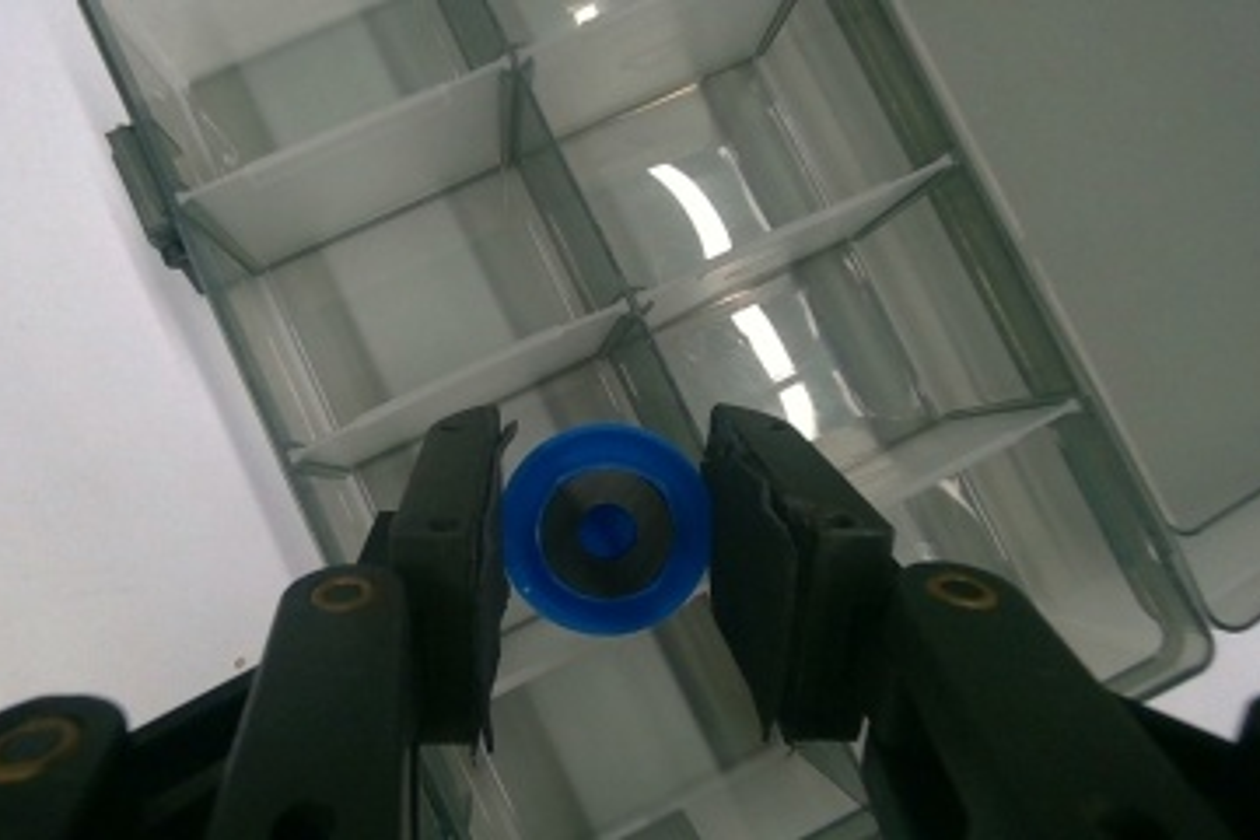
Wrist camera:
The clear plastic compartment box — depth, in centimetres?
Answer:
17.1
